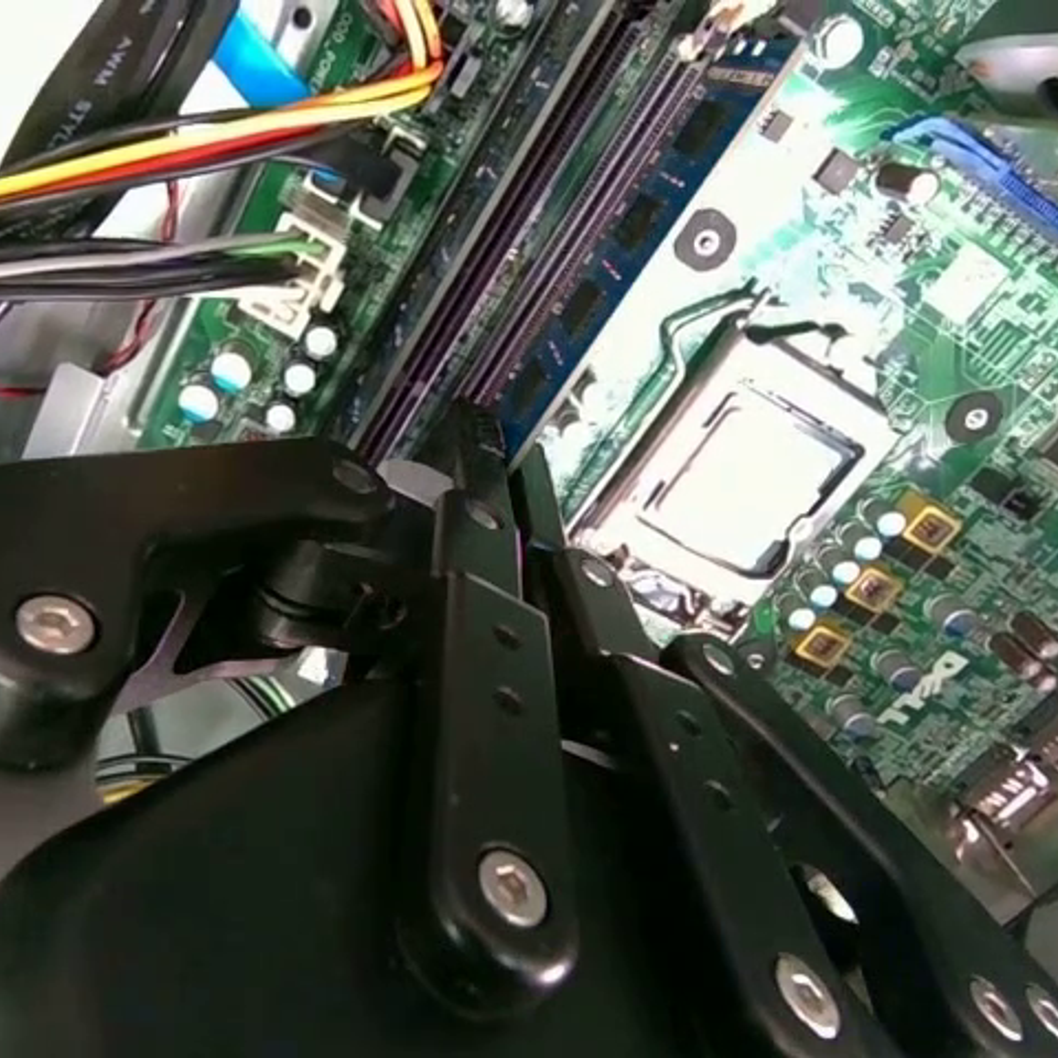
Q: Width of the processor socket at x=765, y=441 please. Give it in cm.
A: 5.5 cm
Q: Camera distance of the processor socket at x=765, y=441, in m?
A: 0.184 m
